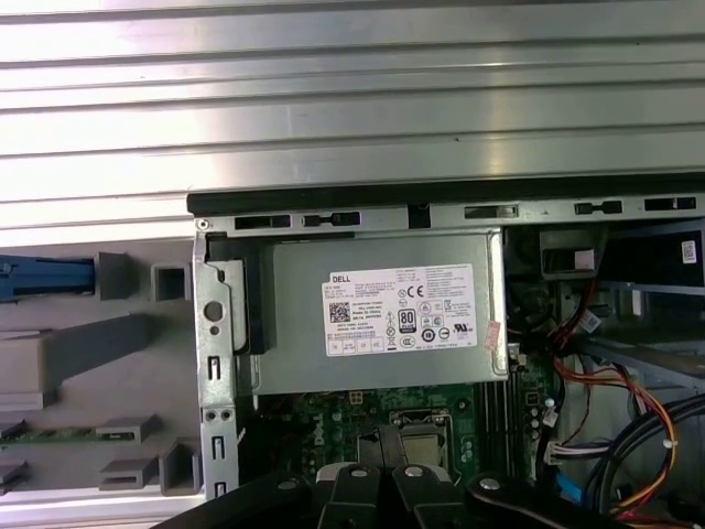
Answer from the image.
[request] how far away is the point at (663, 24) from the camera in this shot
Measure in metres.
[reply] 0.386
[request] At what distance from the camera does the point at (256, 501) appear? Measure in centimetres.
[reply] 9.2
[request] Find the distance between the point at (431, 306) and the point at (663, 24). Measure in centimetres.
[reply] 37.4
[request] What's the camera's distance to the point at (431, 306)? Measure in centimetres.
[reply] 22.2
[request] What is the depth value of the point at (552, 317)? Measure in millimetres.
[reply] 366
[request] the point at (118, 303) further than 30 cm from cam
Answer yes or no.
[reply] yes
